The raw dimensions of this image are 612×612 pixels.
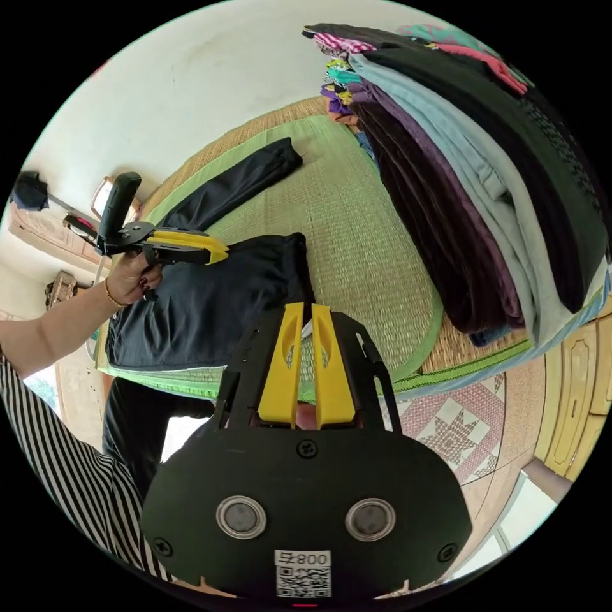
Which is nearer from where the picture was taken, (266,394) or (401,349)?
(266,394)

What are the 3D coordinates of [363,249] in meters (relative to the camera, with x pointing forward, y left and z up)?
(0.228, -0.082, 0.085)

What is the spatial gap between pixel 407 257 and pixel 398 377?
0.150m

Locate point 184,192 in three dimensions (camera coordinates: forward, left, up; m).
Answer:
(0.498, 0.451, 0.452)

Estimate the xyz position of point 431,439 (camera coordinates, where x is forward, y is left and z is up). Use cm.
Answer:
(56.7, -58.8, -58.4)

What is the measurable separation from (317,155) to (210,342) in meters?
0.442

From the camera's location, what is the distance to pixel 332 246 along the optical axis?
0.807 feet

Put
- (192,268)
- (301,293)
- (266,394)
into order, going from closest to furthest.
1. (266,394)
2. (301,293)
3. (192,268)

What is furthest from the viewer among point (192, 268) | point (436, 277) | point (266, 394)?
point (192, 268)

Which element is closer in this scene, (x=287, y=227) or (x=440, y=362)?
(x=440, y=362)

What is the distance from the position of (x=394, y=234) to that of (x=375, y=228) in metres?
0.028

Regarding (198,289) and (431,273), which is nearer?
(431,273)

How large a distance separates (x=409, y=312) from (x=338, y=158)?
337 millimetres

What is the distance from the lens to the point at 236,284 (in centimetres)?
27.4

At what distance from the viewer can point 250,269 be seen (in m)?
0.271

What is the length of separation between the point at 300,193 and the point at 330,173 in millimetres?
73

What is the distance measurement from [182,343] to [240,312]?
0.154m

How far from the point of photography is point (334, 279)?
233 millimetres

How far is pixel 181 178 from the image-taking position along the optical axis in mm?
576

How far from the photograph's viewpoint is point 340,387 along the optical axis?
0.069m

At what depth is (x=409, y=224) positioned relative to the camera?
182mm

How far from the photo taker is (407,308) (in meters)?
0.191

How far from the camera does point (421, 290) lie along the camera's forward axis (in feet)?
0.618
